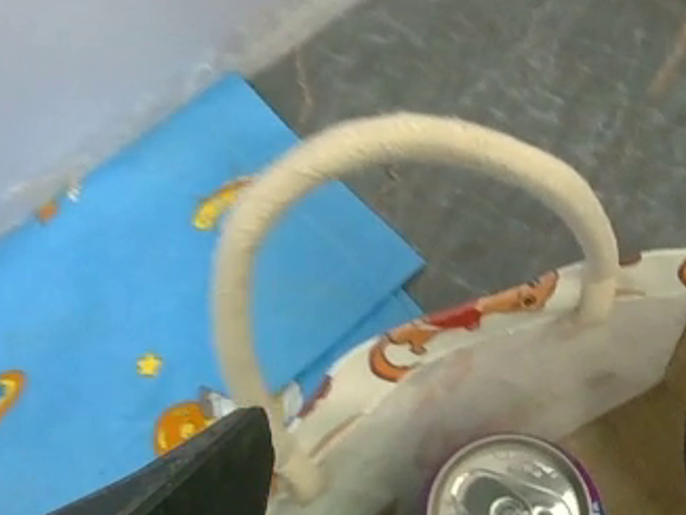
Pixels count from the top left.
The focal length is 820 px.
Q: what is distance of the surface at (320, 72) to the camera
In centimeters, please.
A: Roughly 49.2 centimeters.
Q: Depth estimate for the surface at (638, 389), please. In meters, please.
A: Roughly 0.362 meters.
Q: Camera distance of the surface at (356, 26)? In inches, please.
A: Depth: 19.8 inches.
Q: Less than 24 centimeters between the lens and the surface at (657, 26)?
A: No
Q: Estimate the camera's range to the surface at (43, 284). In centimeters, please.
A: I'd say 44.5 centimeters.
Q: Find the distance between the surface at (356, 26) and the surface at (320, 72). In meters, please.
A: 0.038 meters or so.
